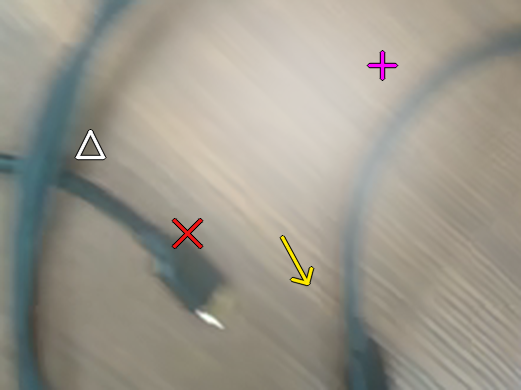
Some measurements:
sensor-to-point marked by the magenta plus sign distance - 24.7 cm
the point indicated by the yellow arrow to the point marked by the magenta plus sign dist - 7.4 cm
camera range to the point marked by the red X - 23.6 cm
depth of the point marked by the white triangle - 22.6 cm
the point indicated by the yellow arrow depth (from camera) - 24.8 cm
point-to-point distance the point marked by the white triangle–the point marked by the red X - 4.0 cm
